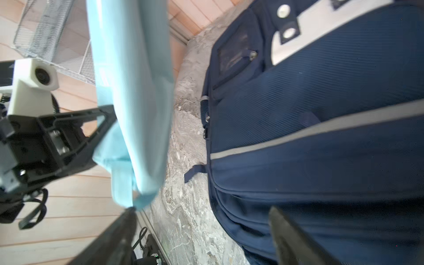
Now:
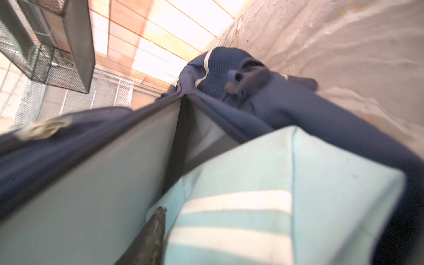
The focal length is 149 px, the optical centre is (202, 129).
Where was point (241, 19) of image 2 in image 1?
out of view
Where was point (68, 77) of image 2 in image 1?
out of view
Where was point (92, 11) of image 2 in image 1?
out of view
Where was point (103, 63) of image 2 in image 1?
out of view
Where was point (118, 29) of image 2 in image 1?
out of view
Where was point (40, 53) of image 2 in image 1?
out of view
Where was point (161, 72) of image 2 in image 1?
[199, 10]
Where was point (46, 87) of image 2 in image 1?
out of view
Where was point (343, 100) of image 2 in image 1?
out of view
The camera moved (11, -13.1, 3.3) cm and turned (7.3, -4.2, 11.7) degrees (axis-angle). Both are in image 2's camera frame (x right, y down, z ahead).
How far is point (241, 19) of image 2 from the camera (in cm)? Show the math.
Same point in image 1: out of view, so can't triangulate
Estimated depth ≈ 27.9 cm
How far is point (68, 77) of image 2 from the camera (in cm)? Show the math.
Same point in image 1: out of view, so can't triangulate
Estimated depth ≈ 46.5 cm
